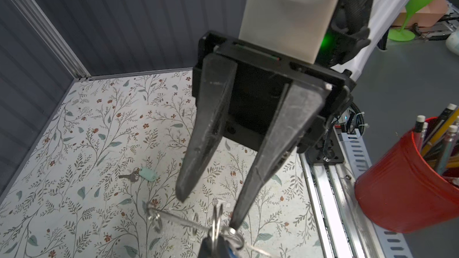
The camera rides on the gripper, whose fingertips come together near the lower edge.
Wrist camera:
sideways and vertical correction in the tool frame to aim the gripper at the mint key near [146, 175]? left by 14.9 centimetres, down by 19.2 centimetres
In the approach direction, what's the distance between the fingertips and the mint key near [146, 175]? about 30.9 centimetres
